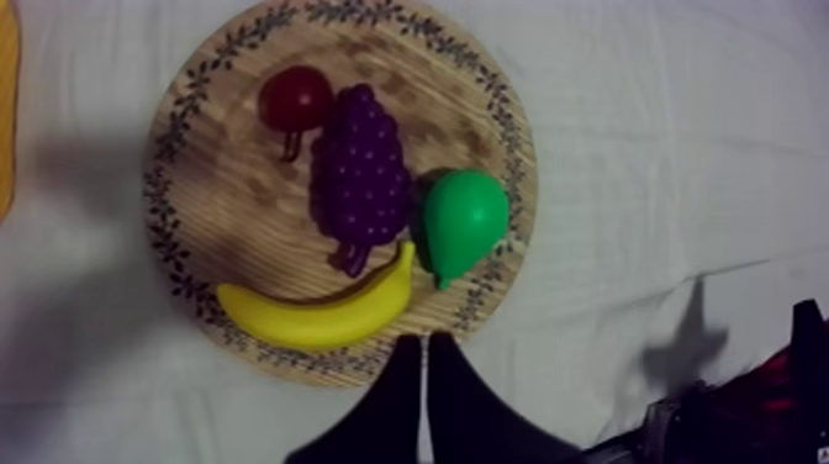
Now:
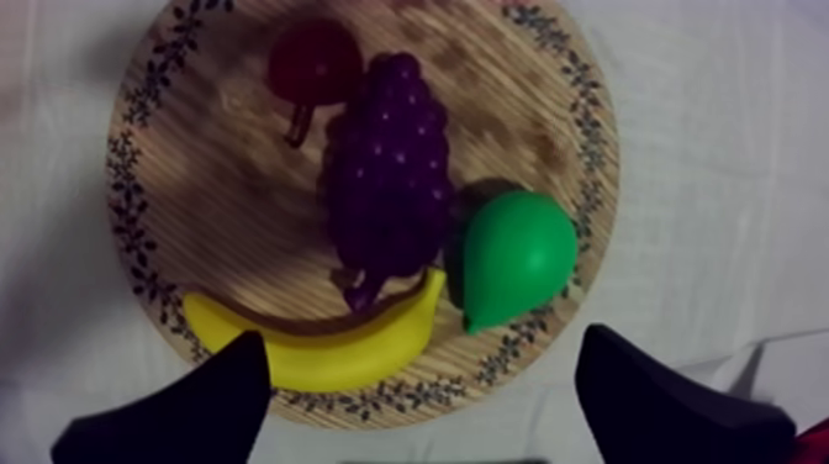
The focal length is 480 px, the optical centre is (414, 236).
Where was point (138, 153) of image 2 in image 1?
[169, 183]
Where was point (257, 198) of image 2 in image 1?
[265, 206]
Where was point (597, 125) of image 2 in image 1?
[510, 116]
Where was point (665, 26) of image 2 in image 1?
[555, 33]
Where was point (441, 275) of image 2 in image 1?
[410, 246]
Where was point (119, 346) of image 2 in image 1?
[161, 346]
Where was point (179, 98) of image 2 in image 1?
[197, 137]
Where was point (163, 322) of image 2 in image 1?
[199, 316]
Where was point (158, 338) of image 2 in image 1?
[195, 330]
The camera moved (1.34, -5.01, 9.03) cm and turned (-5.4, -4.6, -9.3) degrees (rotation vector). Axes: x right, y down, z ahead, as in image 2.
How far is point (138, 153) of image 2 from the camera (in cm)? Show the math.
In image 1: (169, 183)
Lens distortion: too large to triangulate
Depth by eye ≈ 24.2 cm
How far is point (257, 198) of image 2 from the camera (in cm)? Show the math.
In image 1: (265, 206)
Lens distortion: small
Without the rotation = (265, 206) rotated by (5.4, 4.6, 9.3) degrees = (315, 141)
Disparity in x = 315 - 257 = 58 px
Pixels from centre = 315 - 414 = -99 px
Depth = (focal length × move right - pixels from centre × move ahead) / disparity = (480 × 1.34 - (-99) × 9.03) / 58 = (643.2 - (-893.97)) / 58 = 1537.17 / 58 = 26.5 cm
